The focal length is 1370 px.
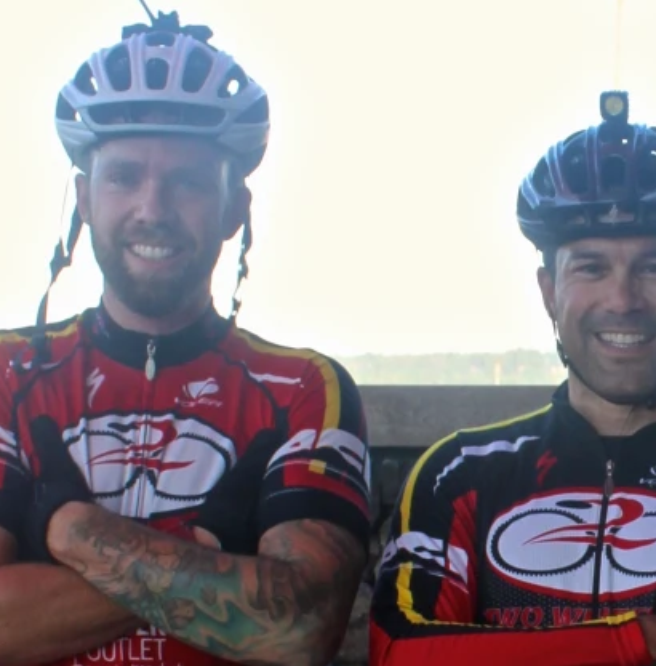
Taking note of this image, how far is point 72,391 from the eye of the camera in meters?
3.07

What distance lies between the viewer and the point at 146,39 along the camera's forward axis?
335cm

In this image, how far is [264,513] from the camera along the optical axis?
288 centimetres

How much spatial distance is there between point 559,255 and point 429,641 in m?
1.01

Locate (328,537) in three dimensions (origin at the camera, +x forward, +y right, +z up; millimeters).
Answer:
(2843, 2, -425)

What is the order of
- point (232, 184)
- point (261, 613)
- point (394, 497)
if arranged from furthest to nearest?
point (394, 497) > point (232, 184) > point (261, 613)

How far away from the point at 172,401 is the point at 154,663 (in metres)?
0.59

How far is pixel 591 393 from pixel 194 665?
112 centimetres

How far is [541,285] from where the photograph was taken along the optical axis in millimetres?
3405

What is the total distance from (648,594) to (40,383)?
1403 millimetres

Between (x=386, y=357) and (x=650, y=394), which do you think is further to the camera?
(x=386, y=357)

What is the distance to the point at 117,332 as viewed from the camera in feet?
10.4

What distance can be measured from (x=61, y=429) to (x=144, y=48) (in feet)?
3.13

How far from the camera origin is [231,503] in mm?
2915

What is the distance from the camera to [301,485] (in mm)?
2891

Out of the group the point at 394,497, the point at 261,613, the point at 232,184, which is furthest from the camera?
the point at 394,497

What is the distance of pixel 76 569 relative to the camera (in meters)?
2.75

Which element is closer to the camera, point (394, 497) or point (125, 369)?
point (125, 369)

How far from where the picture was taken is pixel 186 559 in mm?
2709

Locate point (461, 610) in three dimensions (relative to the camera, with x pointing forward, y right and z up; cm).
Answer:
(292, 29, -60)

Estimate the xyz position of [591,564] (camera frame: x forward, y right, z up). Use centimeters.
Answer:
(291, 57, -50)

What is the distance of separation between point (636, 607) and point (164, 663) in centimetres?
99

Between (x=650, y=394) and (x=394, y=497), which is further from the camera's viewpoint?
(x=394, y=497)
